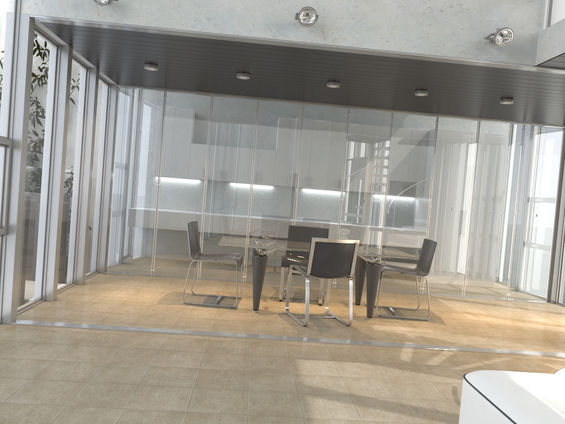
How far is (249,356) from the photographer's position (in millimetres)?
3951

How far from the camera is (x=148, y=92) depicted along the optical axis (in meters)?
6.99

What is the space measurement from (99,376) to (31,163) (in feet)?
8.01

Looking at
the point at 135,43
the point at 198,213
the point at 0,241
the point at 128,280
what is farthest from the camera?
the point at 198,213

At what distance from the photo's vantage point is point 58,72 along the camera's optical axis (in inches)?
202

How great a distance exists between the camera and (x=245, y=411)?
297 centimetres

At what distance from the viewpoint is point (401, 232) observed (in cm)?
731

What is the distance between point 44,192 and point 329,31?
330 centimetres

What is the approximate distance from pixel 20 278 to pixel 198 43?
111 inches

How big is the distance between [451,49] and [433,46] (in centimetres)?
17

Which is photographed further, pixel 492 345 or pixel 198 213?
pixel 198 213

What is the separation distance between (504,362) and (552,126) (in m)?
4.54

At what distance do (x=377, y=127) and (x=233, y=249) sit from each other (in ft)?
9.14

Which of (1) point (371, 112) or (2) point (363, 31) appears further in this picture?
(1) point (371, 112)

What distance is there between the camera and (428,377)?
381cm

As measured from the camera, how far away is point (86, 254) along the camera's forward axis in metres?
6.20

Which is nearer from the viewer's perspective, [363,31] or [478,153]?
[363,31]

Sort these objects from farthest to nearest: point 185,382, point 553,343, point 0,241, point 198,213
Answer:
point 198,213
point 553,343
point 0,241
point 185,382

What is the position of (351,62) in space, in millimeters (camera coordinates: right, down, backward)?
(684, -1492, -4872)

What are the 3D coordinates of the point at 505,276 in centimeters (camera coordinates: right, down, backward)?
(338, 98, -742)

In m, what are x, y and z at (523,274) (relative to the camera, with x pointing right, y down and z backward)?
(3.67, 0.95, -7.45)

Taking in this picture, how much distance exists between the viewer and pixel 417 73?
510 centimetres

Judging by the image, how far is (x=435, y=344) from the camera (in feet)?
15.6
